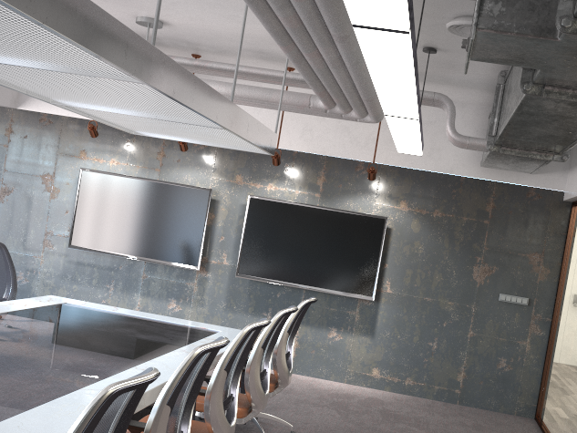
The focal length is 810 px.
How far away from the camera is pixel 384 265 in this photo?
9.12 meters

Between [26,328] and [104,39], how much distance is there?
255 cm

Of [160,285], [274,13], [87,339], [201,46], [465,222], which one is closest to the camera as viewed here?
[274,13]

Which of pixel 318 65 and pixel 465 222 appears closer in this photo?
pixel 318 65

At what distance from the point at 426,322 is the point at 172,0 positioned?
4.49 metres

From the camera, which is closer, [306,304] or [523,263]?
[306,304]

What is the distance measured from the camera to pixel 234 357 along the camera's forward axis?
4322mm

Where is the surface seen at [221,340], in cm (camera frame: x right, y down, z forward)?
(-29, 54, 353)

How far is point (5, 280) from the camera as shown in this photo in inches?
273

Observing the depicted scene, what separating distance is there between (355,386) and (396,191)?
225 cm

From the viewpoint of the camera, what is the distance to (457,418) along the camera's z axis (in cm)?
817

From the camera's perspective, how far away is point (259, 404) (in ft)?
17.5

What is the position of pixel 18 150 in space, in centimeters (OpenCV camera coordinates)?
(-324, -78, 994)

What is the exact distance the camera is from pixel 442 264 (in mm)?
9007

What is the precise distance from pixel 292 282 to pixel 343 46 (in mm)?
4700

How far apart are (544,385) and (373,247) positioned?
2.41 m

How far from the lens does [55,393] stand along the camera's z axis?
3828 millimetres

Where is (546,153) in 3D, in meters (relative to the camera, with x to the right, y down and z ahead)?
(2.23, -0.54, 6.93)

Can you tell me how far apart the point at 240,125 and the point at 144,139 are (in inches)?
153

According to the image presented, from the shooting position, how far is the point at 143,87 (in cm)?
447

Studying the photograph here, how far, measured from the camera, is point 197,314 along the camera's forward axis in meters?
9.48

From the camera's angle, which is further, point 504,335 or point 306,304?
point 504,335

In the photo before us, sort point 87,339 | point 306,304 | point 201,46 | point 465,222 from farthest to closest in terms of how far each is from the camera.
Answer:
point 465,222 > point 201,46 > point 306,304 > point 87,339
